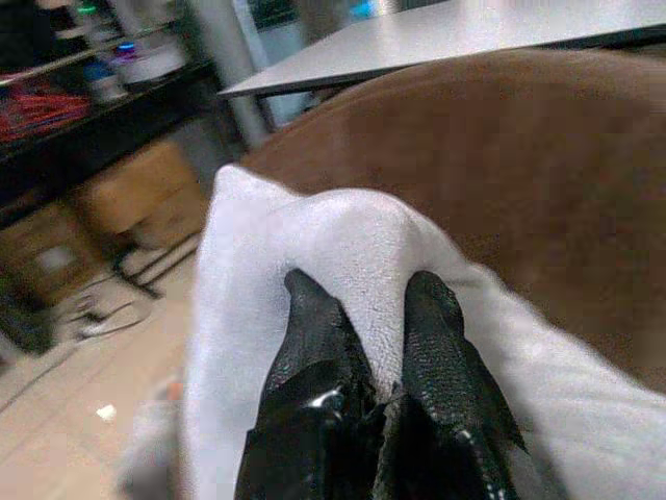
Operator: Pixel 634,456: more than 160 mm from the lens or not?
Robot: No
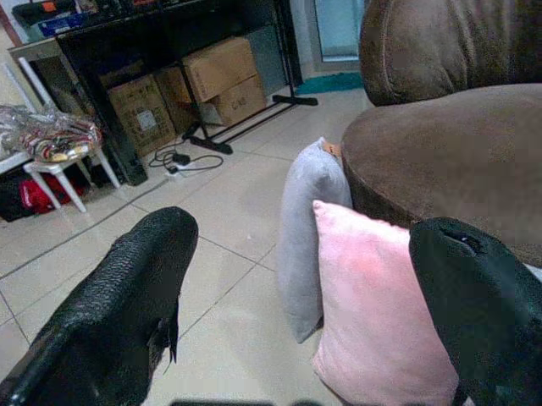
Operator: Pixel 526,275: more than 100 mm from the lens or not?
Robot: No
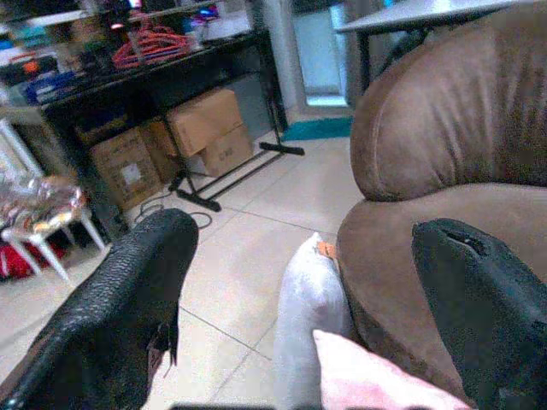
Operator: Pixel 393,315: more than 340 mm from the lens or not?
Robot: Yes
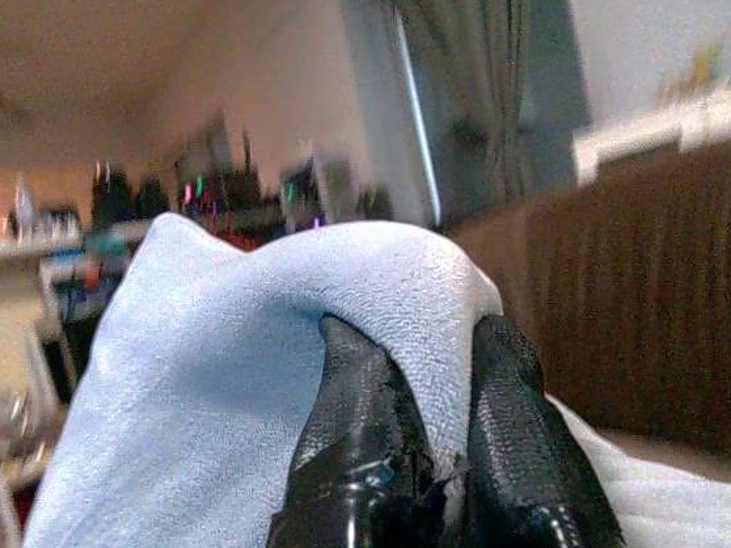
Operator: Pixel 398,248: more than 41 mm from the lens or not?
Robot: Yes
